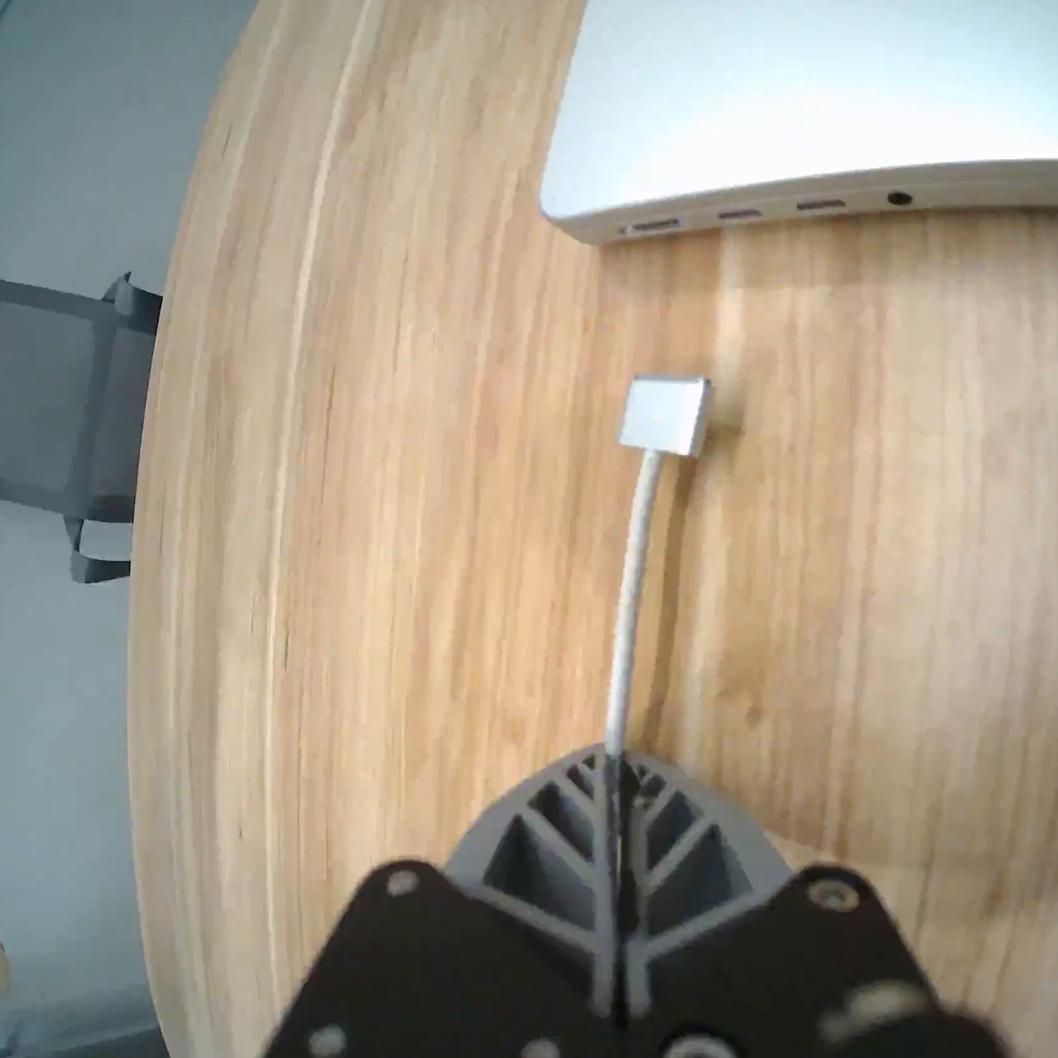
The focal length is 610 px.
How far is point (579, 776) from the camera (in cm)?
10.8
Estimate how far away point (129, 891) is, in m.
1.452
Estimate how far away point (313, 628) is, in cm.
21.5
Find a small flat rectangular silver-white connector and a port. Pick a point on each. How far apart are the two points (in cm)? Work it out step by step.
Small flat rectangular silver-white connector: at (663, 415), depth ~ 10.6 cm
Port: at (656, 227), depth ~ 11.3 cm
Offset in the image plane ~ 3.9 cm
Depth offset = 11.3 - 10.6 = 0.7 cm
Total distance = sqrt(offset in the image plane**2 + depth offset**2) = sqrt(3.9**2 + 0.7**2) = 4.0 cm
